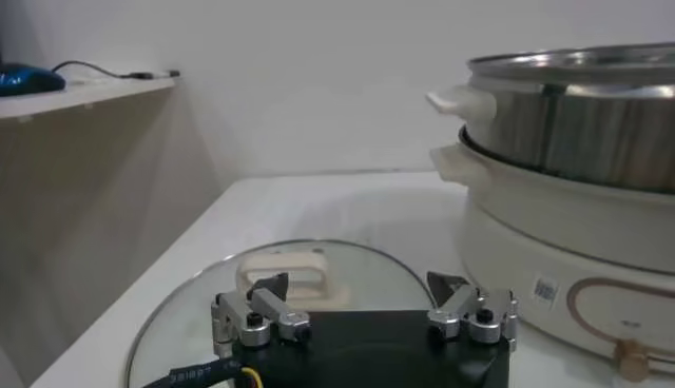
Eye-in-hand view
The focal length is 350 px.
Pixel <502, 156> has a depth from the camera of 0.280 metres.
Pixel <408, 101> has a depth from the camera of 0.641 metres.
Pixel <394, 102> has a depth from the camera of 0.643 metres.
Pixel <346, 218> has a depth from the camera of 0.521 metres.
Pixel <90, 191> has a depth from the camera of 0.745 metres.
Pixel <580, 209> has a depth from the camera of 0.236 metres.
